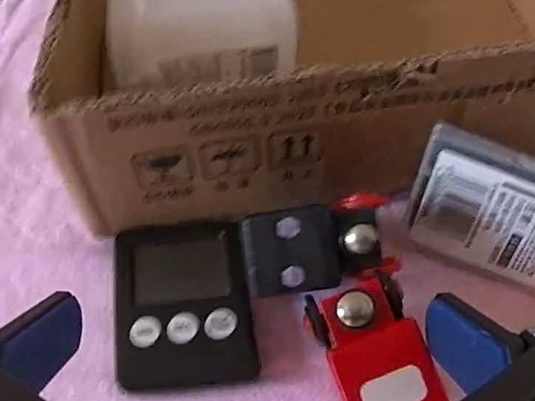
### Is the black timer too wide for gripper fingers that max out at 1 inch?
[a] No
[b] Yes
[b]

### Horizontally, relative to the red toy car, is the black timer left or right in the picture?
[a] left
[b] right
[a]

